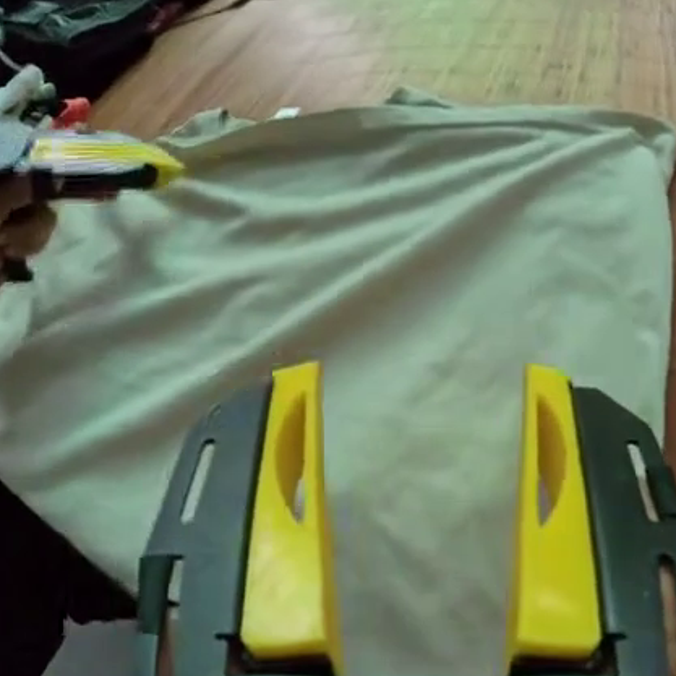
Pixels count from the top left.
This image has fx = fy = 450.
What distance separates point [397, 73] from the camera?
Maybe 40.8 centimetres.
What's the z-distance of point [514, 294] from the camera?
Its depth is about 23.1 centimetres.
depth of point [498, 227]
That's 25.8 centimetres.
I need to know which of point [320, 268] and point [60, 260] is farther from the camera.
Point [60, 260] is more distant.
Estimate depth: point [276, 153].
It's 38.0 centimetres away.
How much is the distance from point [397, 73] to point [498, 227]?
They're about 24.9 centimetres apart.
